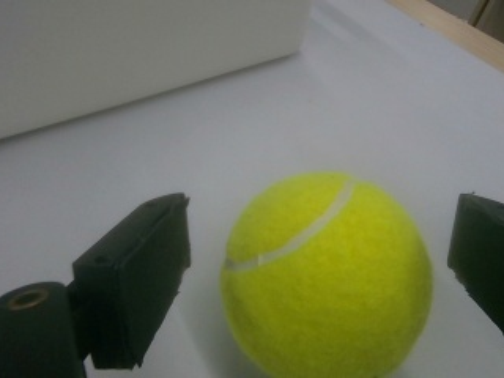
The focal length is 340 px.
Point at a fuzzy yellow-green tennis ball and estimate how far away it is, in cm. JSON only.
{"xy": [325, 274], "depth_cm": 8.3}
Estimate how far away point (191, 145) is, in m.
0.19
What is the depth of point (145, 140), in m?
0.19
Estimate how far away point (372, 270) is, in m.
0.08
